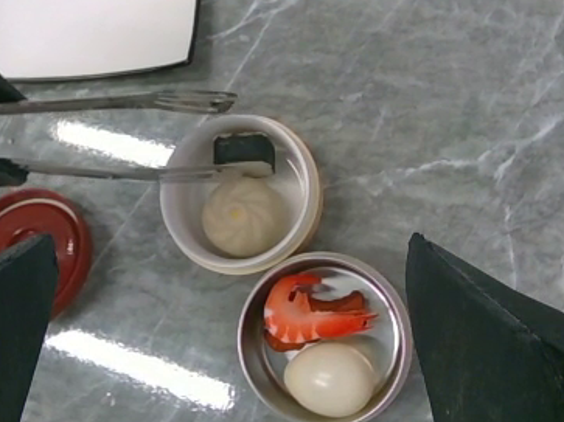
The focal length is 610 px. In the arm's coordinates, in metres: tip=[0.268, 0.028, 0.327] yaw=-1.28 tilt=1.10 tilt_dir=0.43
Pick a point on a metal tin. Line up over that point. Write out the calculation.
Metal tin: at (387, 345)
Where the gripper would land: (356, 283)
Error right in the picture ~ 0.020 m
Error up in the picture ~ -0.042 m
Picture right, in the arm's axes = (cos(yaw), sin(yaw)) = (cos(-1.28), sin(-1.28)) = (0.287, -0.958)
Picture up, in the arm's axes = (-sin(yaw), cos(yaw)) = (0.958, 0.287)
Move = error right * picture right + error up * picture up = 0.020 * (0.287, -0.958) + (-0.042) * (0.958, 0.287) = (-0.034, -0.031) m
New position = tip + move = (0.268, 0.028) + (-0.034, -0.031) = (0.234, -0.003) m
Length of the move = sqrt((-0.034)**2 + (-0.031)**2) = 0.046 m
Lined up already (within 0.02 m)? 0.046 >= 0.02, so no
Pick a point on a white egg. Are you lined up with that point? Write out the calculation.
White egg: at (328, 379)
Where the gripper would land: (356, 283)
Error right in the picture ~ -0.017 m
Error up in the picture ~ -0.063 m
Picture right, in the arm's axes = (cos(yaw), sin(yaw)) = (cos(-1.28), sin(-1.28)) = (0.287, -0.958)
Picture up, in the arm's axes = (-sin(yaw), cos(yaw)) = (0.958, 0.287)
Move = error right * picture right + error up * picture up = -0.017 * (0.287, -0.958) + (-0.063) * (0.958, 0.287) = (-0.065, -0.002) m
New position = tip + move = (0.268, 0.028) + (-0.065, -0.002) = (0.203, 0.026) m
Length of the move = sqrt((-0.065)**2 + (-0.002)**2) = 0.065 m
Lined up (within 0.02 m)? 0.065 >= 0.02, so no
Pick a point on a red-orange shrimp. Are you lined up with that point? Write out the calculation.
Red-orange shrimp: at (297, 318)
Where the gripper would land: (356, 283)
Error right in the picture ~ -0.036 m
Error up in the picture ~ -0.024 m
Picture right, in the arm's axes = (cos(yaw), sin(yaw)) = (cos(-1.28), sin(-1.28)) = (0.287, -0.958)
Picture up, in the arm's axes = (-sin(yaw), cos(yaw)) = (0.958, 0.287)
Move = error right * picture right + error up * picture up = -0.036 * (0.287, -0.958) + (-0.024) * (0.958, 0.287) = (-0.033, 0.028) m
New position = tip + move = (0.268, 0.028) + (-0.033, 0.028) = (0.235, 0.056) m
Length of the move = sqrt((-0.033)**2 + 0.028**2) = 0.043 m
Lined up (within 0.02 m)? 0.043 >= 0.02, so no
